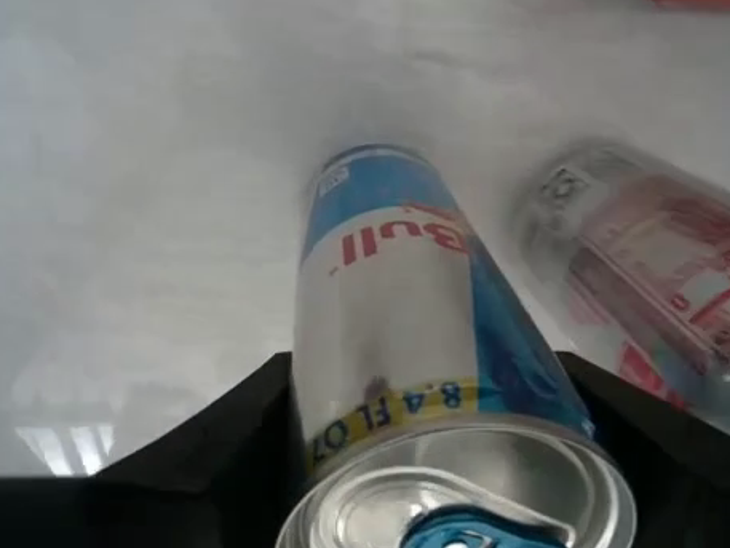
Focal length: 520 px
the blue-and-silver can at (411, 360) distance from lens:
8.2 centimetres
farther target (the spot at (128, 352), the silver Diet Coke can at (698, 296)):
the spot at (128, 352)
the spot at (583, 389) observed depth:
8.6 centimetres
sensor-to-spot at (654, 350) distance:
11.5 centimetres
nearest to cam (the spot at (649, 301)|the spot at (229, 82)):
the spot at (649, 301)
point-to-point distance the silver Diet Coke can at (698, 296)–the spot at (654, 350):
1.5 centimetres
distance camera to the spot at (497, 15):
16.5 centimetres
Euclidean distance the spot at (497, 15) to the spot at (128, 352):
18.6 centimetres
